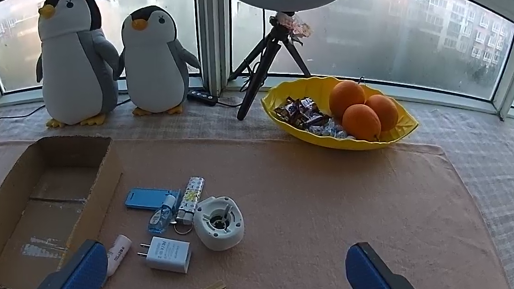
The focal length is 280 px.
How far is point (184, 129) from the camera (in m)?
0.522
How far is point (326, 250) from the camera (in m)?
0.327
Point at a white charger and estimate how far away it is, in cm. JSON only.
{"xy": [169, 253], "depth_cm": 30.8}
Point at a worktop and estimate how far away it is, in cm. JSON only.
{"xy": [362, 200], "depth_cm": 38.3}
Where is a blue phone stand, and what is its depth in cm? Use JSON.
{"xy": [145, 198], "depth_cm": 39.0}
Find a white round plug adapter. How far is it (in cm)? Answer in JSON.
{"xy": [219, 222], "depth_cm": 33.5}
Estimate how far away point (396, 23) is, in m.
0.515
